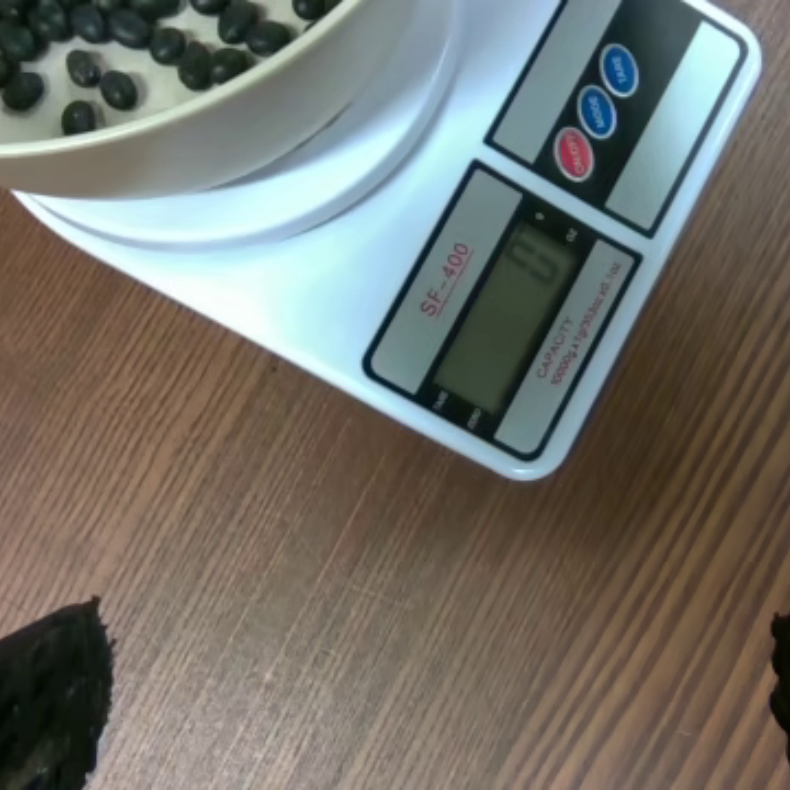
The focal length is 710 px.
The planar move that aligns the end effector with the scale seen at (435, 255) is 0.01 m left and 0.02 m up.
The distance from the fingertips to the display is 0.11 m.
